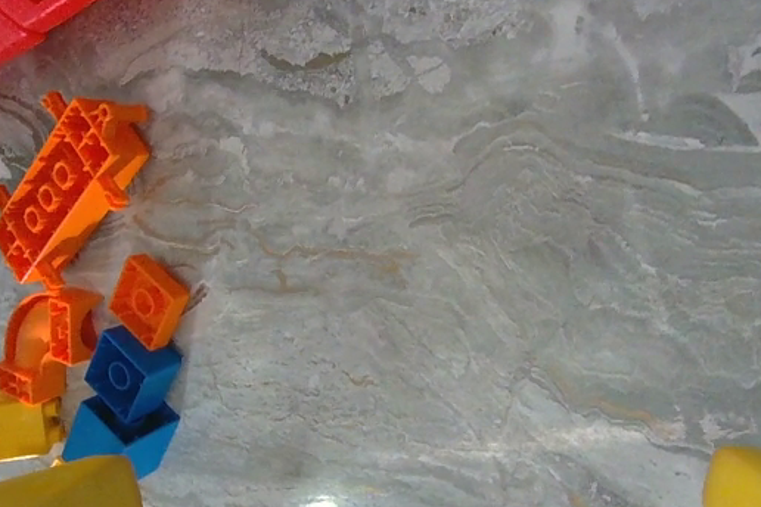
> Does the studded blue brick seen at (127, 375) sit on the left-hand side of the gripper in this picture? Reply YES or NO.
YES
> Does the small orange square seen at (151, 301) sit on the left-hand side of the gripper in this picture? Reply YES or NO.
YES
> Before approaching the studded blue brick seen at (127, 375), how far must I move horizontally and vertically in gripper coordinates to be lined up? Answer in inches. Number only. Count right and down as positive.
-5.1, 3.3
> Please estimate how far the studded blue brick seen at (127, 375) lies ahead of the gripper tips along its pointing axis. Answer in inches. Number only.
5.5
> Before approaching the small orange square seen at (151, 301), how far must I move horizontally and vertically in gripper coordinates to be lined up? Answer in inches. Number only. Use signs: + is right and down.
-4.6, 2.1
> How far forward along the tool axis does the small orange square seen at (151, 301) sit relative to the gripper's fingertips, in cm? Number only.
15.3
